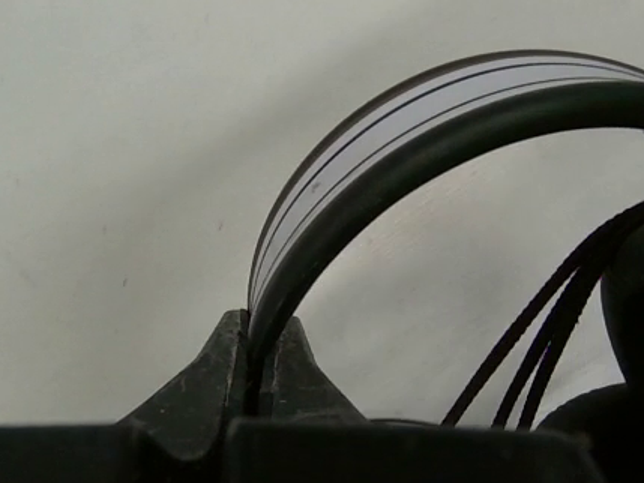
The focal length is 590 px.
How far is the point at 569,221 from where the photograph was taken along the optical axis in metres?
0.353

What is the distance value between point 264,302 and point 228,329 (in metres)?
0.021

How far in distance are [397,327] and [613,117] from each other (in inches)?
9.98

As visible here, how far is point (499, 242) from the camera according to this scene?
351mm

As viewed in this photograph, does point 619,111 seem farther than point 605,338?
No

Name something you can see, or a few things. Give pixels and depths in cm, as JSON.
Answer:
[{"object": "headband", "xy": [419, 137], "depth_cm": 10.3}]

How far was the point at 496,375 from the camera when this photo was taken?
0.342 metres

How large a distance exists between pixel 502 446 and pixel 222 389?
0.066 m

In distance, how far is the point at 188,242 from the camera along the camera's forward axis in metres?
0.350

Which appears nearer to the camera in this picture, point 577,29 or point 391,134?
point 391,134

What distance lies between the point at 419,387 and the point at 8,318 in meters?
0.248

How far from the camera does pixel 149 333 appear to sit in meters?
0.342

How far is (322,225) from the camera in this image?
10.6cm

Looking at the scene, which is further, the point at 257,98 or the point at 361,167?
the point at 257,98

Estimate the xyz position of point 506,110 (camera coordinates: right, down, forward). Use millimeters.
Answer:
(30, -21, 99)

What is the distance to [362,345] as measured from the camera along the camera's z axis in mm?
342

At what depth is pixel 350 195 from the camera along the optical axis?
0.104 metres

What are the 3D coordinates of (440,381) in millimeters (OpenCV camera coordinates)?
(68, 81, 340)
